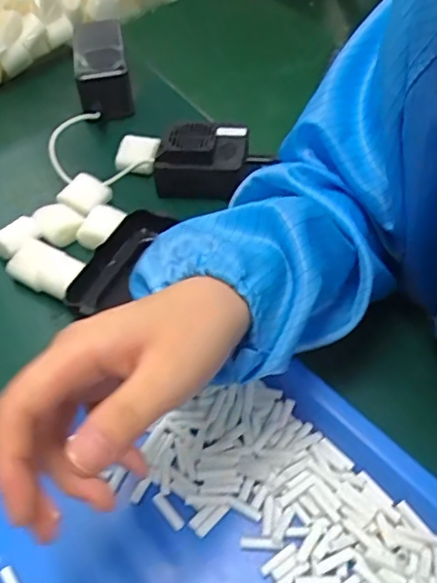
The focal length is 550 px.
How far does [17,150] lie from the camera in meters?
0.579

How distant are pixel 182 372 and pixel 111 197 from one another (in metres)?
0.314

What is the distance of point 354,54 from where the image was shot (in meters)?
0.346

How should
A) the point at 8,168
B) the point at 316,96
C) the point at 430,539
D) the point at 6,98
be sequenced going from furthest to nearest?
1. the point at 6,98
2. the point at 8,168
3. the point at 316,96
4. the point at 430,539

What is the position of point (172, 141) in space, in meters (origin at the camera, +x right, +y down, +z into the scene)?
(-0.040, -0.127, 0.475)

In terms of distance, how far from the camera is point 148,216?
451mm

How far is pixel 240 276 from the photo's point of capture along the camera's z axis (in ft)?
0.845

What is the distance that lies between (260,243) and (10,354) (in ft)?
0.745

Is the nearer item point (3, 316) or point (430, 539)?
point (430, 539)

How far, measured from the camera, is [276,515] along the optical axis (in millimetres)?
291

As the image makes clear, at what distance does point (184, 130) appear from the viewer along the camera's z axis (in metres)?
0.483

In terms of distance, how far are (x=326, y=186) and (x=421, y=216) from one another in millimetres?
62

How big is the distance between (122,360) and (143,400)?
0.071 ft

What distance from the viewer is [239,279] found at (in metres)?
0.256

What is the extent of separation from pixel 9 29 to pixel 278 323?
542 millimetres

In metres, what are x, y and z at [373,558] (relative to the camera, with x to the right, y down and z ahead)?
(0.076, 0.132, 0.265)

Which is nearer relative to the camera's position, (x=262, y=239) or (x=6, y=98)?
(x=262, y=239)

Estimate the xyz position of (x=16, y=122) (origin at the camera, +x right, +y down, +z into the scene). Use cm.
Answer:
(-22.6, -18.7, 61.4)

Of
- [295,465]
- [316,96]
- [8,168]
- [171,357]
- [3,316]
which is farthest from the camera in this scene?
[8,168]

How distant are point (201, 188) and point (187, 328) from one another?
0.910 feet

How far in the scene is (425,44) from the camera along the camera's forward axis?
0.265 m

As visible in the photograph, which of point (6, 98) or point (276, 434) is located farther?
point (6, 98)

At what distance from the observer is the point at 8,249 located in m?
0.427
